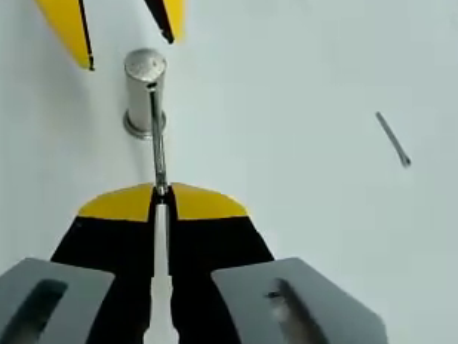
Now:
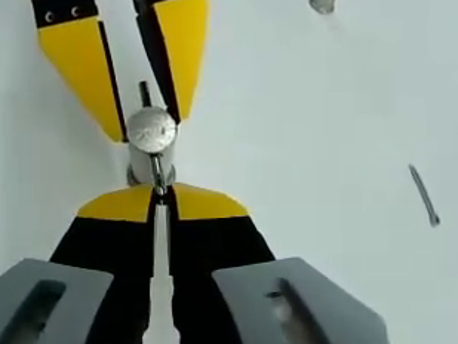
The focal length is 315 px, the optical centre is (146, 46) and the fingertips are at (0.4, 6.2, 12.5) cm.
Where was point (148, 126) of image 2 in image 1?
[143, 62]
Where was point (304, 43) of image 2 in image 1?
[271, 10]
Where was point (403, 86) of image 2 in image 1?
[366, 45]
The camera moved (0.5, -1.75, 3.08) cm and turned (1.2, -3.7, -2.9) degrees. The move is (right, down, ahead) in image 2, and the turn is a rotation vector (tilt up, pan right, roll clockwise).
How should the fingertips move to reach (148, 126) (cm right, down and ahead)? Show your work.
Match in image 1: (143, 62)
Lens distortion: small
With the camera's turn undone = (143, 62) rotated by (-1.2, 3.7, 2.9) degrees = (162, 69)
Shift in y = 69 - 126 = -57 px
Pixels from centre = 69 - 46 = 23 px
Depth = (focal length × move down - pixels from centre × move ahead) / shift = (315 × (-1.75) - 23 × 3.08) / (-57) = (-551.25 - 70.84) / (-57) = -622.09 / (-57) = 10.9 cm
Right of the camera = (x - centre x) × depth / focal length = (148 - 146) × 10.9 / 315 = 0.1 cm
Down from the camera = (y - centre y) × depth / focal length = (126 - 46) × 10.9 / 315 = 2.8 cm
Offset = (right, down, depth) - fingertips = (0.1, 2.8, 10.9) - (0.4, 6.2, 12.5) = (-0.3, -3.4, -1.6) cm
Is that point where the fingertips would close? no
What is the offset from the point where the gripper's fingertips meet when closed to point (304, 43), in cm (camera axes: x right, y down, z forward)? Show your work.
Match in image 1: (271, 10)
Lens distortion: too large to triangulate
Estimated depth ≈ 22.6 cm
Right of the camera ≈ 12.5 cm
Down from the camera ≈ -0.2 cm
Offset = (right, down, depth) - fingertips = (12.5, -0.2, 22.6) - (0.4, 6.2, 12.5) = (12.1, -6.4, 10.1) cm
Is that point where the fingertips would close? no
